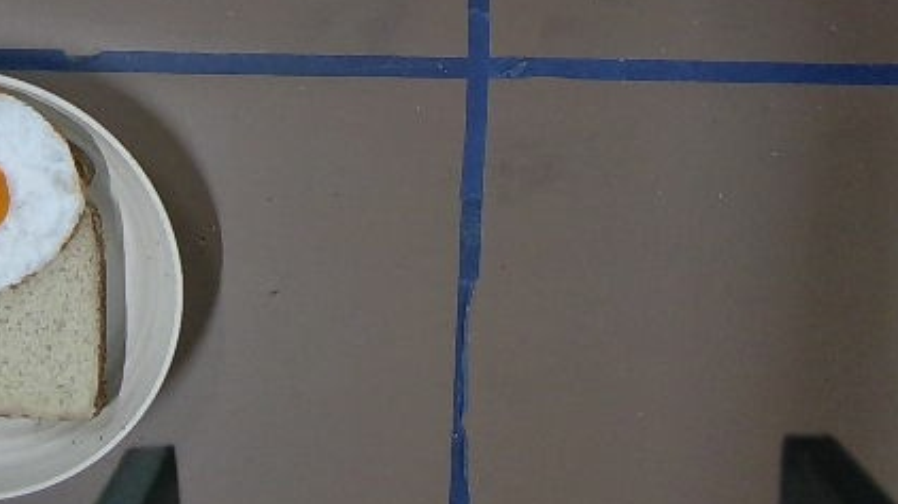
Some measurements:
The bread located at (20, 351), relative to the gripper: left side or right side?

left

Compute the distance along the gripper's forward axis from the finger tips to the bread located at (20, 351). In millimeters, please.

~285 mm

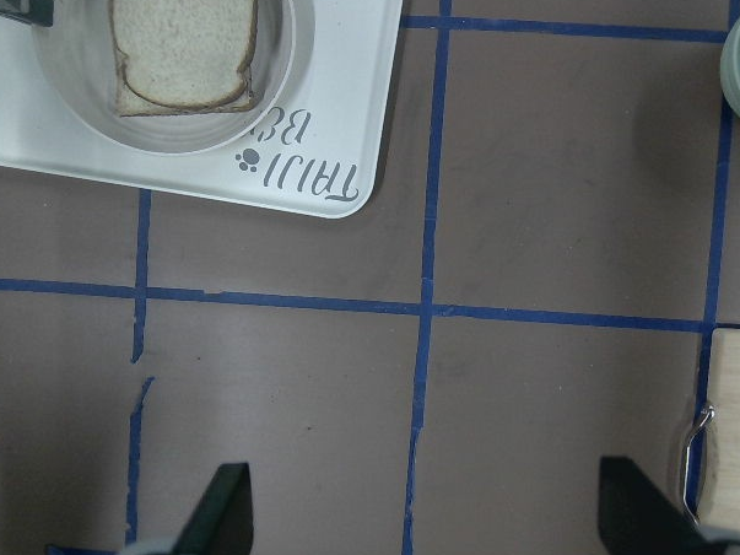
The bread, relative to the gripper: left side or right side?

left

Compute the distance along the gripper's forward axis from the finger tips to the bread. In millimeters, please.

~298 mm

